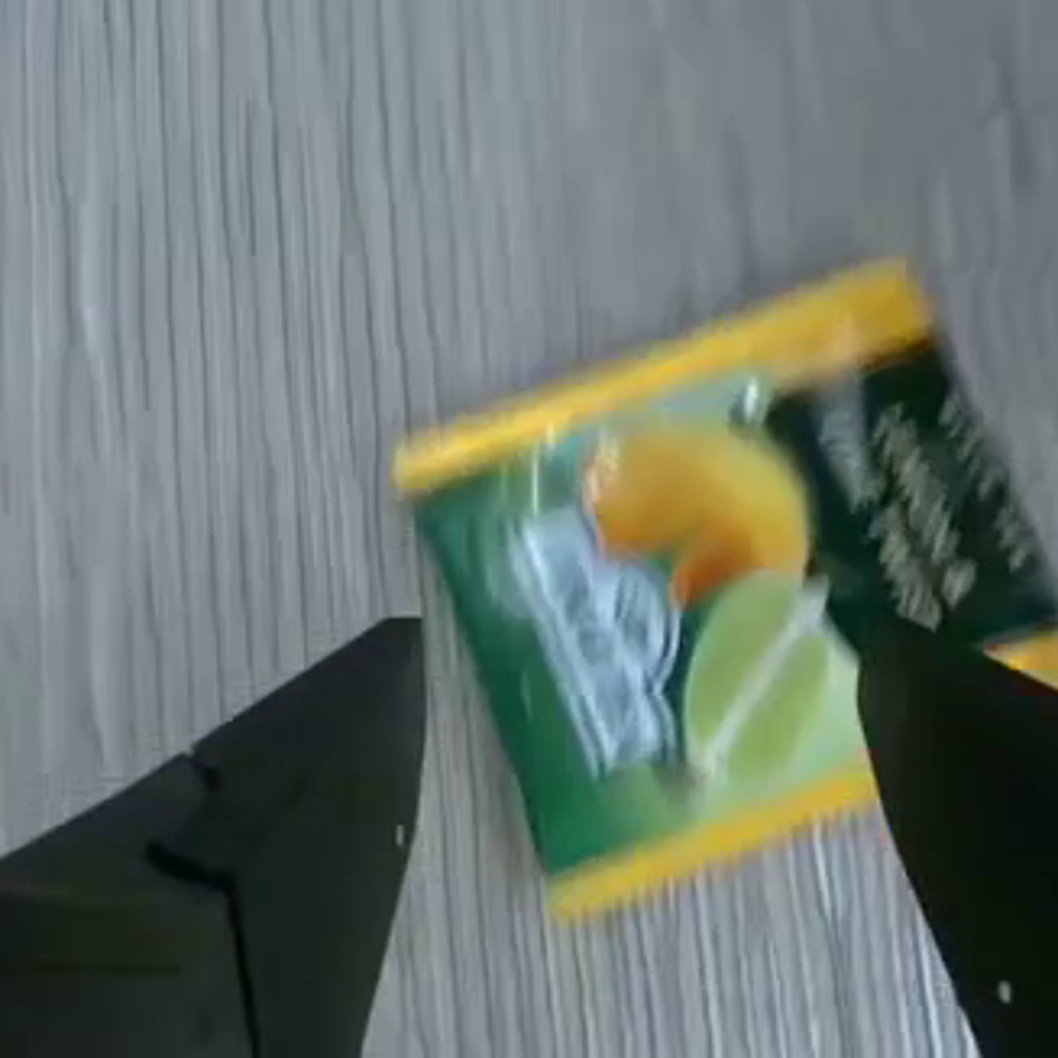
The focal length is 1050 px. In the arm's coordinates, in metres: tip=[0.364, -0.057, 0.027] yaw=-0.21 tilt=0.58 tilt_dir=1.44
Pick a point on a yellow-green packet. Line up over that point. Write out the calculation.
Yellow-green packet: pixel (742, 496)
Where the gripper would land: (656, 667)
Error right in the picture ≈ 0.012 m
Error up in the picture ≈ 0.022 m
Picture right, in the arm's axes = (cos(yaw), sin(yaw)) = (cos(-0.21), sin(-0.21)) = (0.978, -0.208)
Picture up, in the arm's axes = (-sin(yaw), cos(yaw)) = (0.208, 0.978)
Move = error right × picture right + error up × picture up = 0.012 × (0.978, -0.208) + 0.022 × (0.208, 0.978) = (0.016, 0.019) m
Goal = tip + move = (0.364, -0.057) + (0.016, 0.019) = (0.380, -0.038) m
Length of the move = √(0.016² + 0.019²) = 0.025 m
Lined up already (within 0.02 m)? 0.025 ≥ 0.02, so no
